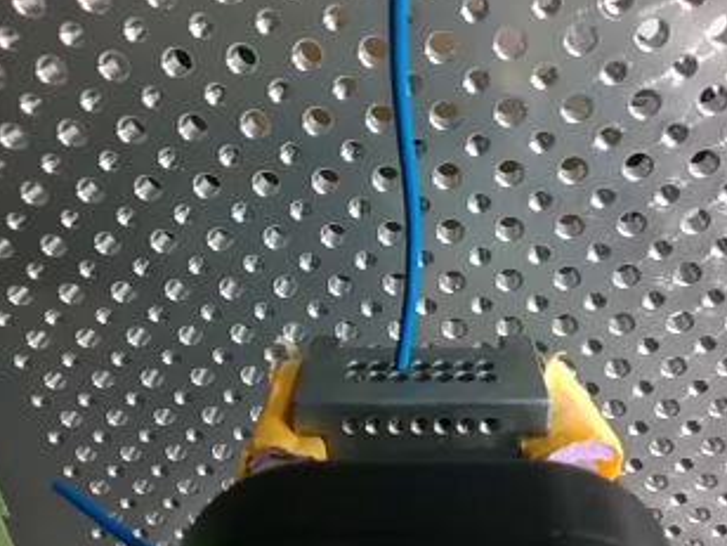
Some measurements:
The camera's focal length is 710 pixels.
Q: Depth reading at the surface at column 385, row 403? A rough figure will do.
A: Roughly 11 centimeters.
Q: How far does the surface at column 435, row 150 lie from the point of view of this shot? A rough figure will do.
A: Approximately 23 centimeters.
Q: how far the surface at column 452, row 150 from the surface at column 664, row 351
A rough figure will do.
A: I'd say 11 centimeters.
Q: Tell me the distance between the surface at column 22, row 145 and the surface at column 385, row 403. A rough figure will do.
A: Best guess: 19 centimeters.
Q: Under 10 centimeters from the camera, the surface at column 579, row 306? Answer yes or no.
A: no
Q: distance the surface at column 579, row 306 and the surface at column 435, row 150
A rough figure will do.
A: I get 8 centimeters.
